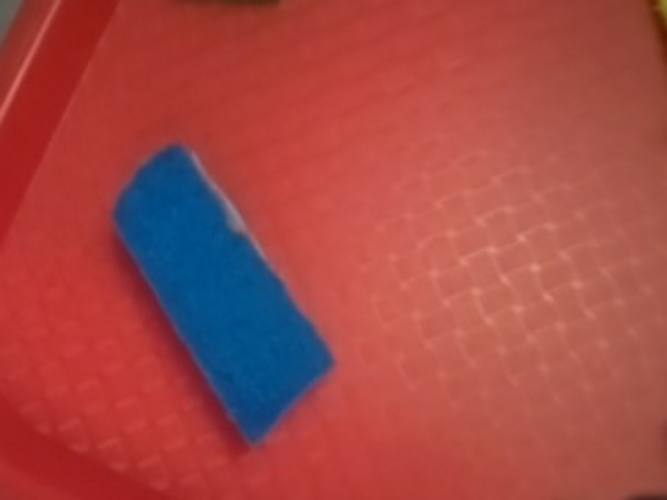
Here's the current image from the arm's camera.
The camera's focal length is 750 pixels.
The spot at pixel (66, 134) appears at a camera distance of 20.0 centimetres.
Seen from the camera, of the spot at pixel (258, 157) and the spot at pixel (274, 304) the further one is the spot at pixel (258, 157).
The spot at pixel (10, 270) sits 19.1 centimetres from the camera.
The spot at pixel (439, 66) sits 20.5 centimetres from the camera.
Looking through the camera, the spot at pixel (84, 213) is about 19.5 centimetres away.
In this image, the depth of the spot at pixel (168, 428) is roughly 18.2 centimetres.
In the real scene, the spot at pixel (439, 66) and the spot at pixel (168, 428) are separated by 11.8 centimetres, point to point.
